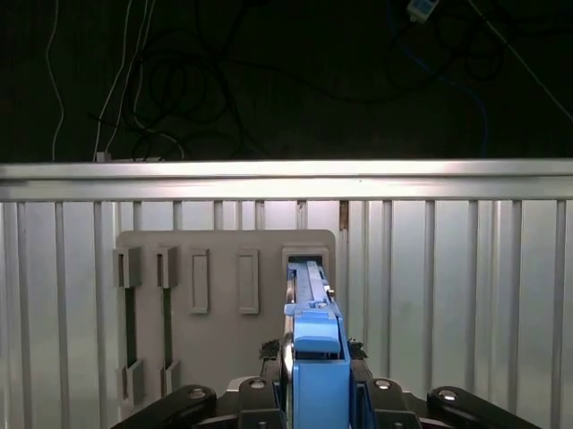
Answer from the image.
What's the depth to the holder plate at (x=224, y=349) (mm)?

333

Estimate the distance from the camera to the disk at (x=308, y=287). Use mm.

193

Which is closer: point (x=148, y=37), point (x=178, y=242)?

point (x=178, y=242)

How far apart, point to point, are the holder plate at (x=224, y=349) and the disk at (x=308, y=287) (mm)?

179

